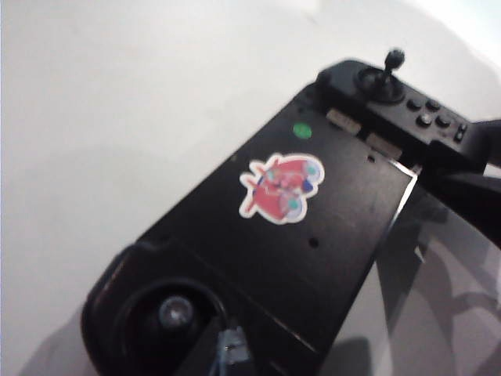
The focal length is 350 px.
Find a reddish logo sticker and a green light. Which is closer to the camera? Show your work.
Reddish logo sticker: at (280, 184), depth ≈ 16.8 cm
Green light: at (301, 129), depth ≈ 19.2 cm
Depths: 16.8 < 19.2
Answer: reddish logo sticker
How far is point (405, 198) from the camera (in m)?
0.18
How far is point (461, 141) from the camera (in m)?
0.20
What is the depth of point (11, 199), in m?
0.15
